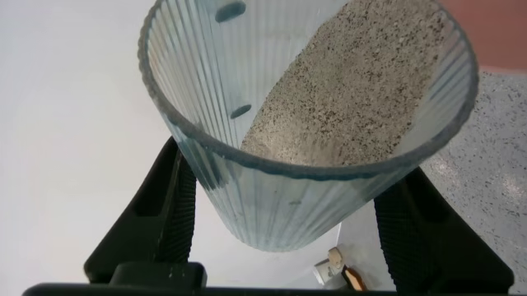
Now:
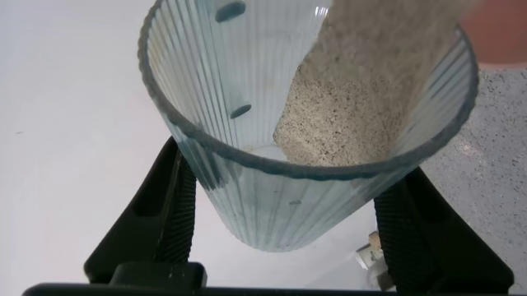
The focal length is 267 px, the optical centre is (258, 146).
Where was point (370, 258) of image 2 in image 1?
[328, 273]
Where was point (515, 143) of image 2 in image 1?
[491, 164]
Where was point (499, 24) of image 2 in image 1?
[515, 32]
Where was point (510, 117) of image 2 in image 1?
[490, 138]
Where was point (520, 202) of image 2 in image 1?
[486, 223]
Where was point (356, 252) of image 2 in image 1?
[315, 266]
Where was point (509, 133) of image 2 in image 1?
[487, 154]
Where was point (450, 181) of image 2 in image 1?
hidden
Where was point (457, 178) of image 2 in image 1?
hidden
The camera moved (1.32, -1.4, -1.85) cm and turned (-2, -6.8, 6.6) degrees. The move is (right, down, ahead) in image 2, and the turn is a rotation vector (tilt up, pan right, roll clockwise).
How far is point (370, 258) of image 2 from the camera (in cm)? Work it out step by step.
Same point in image 1: (328, 273)
Lens distortion: small
With the camera's turn undone = (328, 273) rotated by (2, 6.8, -6.6) degrees = (376, 256)
Disparity in x = 376 − 370 = 6 px, too small to triangulate
Estimated depth ≈ 123.4 cm
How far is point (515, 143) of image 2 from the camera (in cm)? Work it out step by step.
Same point in image 1: (491, 164)
Lens distortion: small
With the camera's turn undone = (491, 164) rotated by (2, 6.8, -6.6) degrees = (554, 124)
Disparity in x = 554 − 515 = 39 px
Pixels from centre = 554 − 258 = 296 px
Depth = (focal length × move right − pixels from centre × move ahead) ÷ disparity = (267 × 1.32 − 296 × (-1.85)) ÷ 39 = (352.44 − (-547.6)) ÷ 39 = 900.04 ÷ 39 = 23.1 cm
